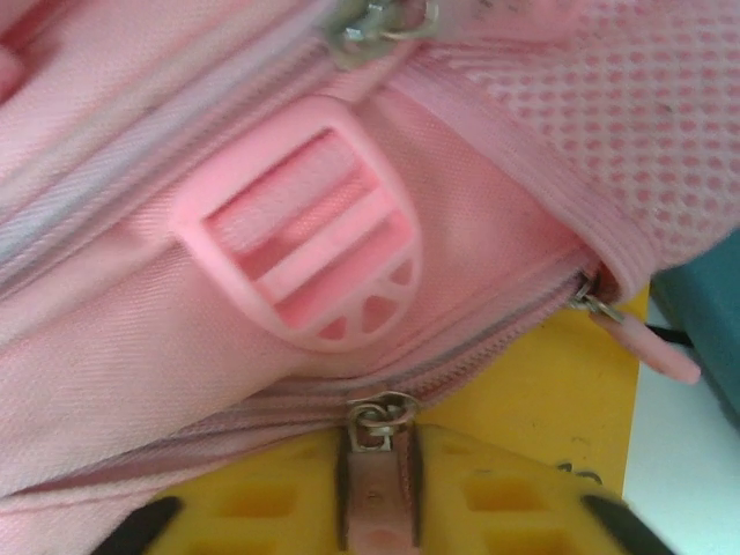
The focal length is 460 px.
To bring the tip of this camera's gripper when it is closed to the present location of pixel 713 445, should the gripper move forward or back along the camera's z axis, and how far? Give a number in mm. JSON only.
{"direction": "forward", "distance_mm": 33}

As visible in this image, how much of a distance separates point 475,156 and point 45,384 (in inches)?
3.13

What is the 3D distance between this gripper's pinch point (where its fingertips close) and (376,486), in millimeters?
8

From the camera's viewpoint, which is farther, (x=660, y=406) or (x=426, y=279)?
(x=660, y=406)

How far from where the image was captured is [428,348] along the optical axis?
8.4 centimetres

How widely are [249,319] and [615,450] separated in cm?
9.1

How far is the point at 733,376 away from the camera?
0.376 feet

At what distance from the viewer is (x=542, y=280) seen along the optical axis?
0.279 ft

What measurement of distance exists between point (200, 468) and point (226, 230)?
0.043m

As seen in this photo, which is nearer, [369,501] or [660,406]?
[369,501]

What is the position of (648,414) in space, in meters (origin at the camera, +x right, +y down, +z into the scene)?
(0.076, 0.036, 0.124)

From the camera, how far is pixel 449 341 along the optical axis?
0.277 feet

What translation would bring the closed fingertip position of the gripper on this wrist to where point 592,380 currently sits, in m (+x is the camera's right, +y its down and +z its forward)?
(0.051, -0.011, 0.015)

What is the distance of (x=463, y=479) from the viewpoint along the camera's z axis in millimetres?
69

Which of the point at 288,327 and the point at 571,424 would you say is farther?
the point at 571,424

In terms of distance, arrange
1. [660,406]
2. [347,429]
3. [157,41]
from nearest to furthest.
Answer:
[157,41], [347,429], [660,406]

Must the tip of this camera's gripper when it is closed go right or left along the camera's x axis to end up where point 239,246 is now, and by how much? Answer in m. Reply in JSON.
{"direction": "left", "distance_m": 0.022}

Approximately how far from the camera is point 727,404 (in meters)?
0.127

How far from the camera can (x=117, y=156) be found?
0.215ft

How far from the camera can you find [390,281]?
76mm

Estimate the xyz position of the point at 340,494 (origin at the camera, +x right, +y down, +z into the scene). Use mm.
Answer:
(-5, 36, 77)

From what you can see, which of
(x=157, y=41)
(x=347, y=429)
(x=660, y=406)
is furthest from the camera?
(x=660, y=406)

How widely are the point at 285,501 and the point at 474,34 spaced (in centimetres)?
8.1

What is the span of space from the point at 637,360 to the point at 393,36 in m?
0.093

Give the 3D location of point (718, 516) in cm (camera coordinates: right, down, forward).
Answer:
(9.6, 6.4, 12.4)

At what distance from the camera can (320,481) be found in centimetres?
6.8
